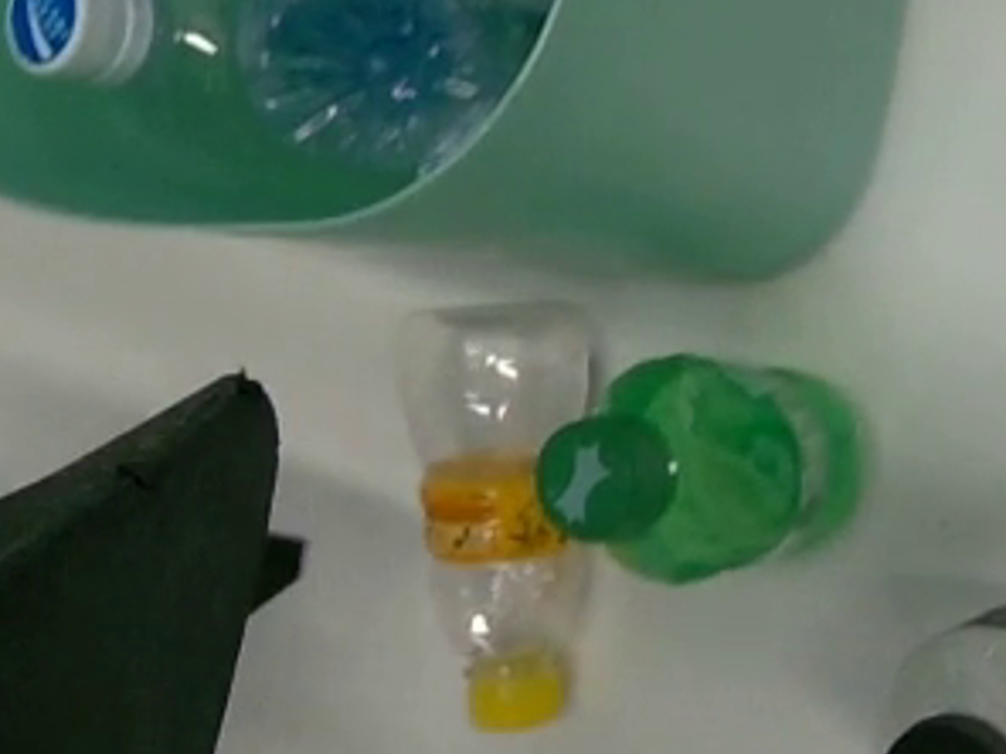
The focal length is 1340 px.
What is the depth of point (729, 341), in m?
0.475
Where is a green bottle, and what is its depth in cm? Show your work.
Position in the image: (708, 463)
Edges: (665, 359), (734, 565)
Size in pixels = sqrt((734 - 665)^2 + (565 - 359)^2) = 217 px
True size ≈ 5.8 cm
Depth = focal length * true size / size in pixels = 1340 * 5.8 / 217 = 35.8 cm
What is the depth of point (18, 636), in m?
0.090
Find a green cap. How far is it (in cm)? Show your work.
Position in the image: (610, 477)
Edges: (538, 478), (678, 478)
Size in pixels = 678 - 538 = 140 px
True size ≈ 3.4 cm
Depth = focal length * true size / size in pixels = 1340 * 3.4 / 140 = 32.5 cm
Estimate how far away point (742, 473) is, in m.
0.351
